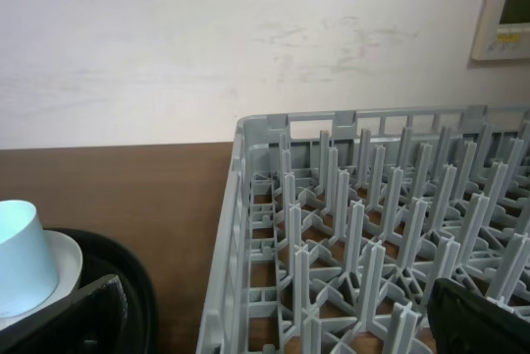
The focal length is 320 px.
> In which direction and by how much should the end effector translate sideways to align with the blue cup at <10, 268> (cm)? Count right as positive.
-21.3
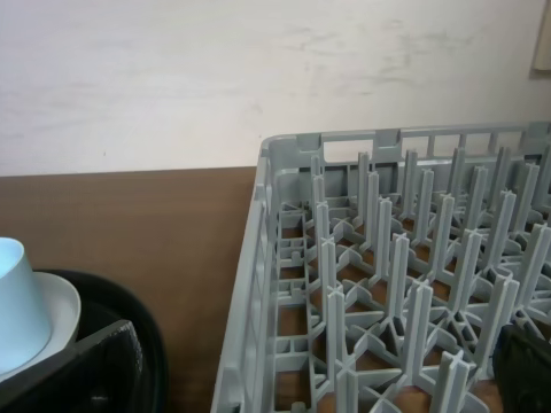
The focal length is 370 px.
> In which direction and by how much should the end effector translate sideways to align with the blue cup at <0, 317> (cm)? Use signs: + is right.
-21.7
